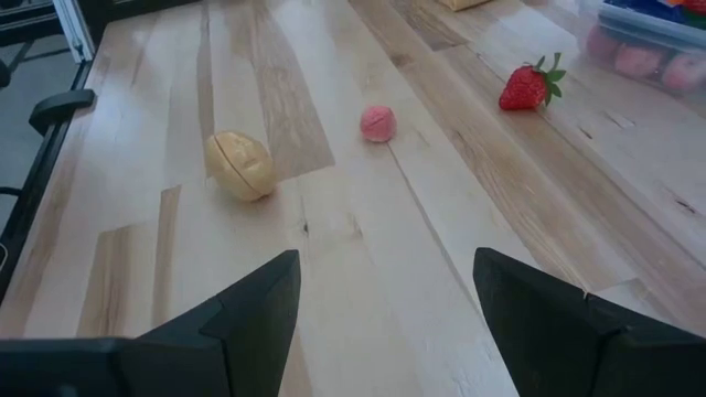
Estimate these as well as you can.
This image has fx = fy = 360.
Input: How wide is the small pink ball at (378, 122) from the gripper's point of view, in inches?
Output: 1.1 inches
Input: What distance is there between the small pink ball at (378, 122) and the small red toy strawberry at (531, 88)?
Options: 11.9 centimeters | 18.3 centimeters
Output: 11.9 centimeters
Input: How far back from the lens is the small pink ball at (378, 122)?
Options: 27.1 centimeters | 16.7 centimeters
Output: 27.1 centimeters
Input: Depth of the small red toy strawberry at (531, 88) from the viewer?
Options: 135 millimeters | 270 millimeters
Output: 270 millimeters
